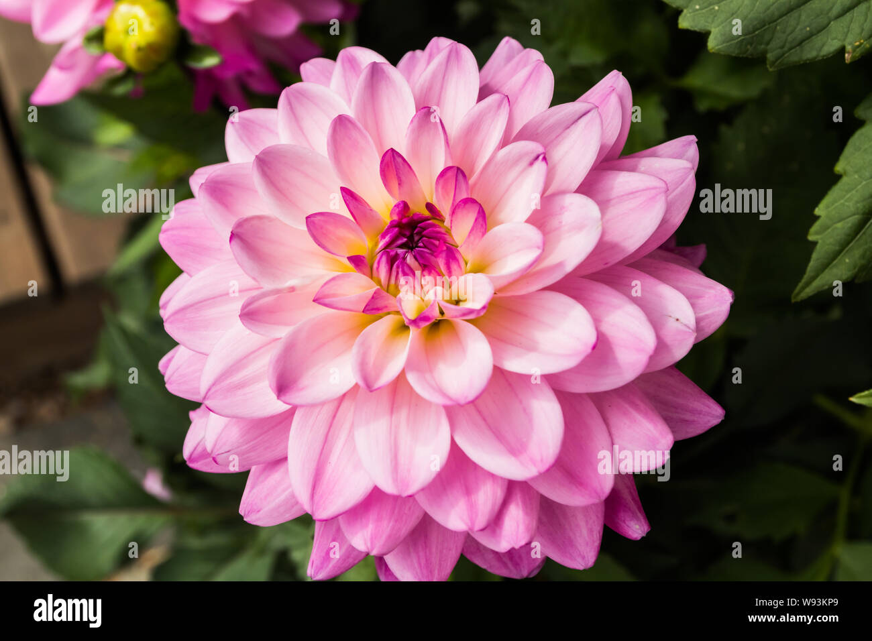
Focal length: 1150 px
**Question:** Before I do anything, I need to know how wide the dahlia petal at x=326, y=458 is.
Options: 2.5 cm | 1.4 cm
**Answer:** 1.4 cm

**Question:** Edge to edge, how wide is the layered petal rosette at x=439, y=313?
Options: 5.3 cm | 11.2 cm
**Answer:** 11.2 cm

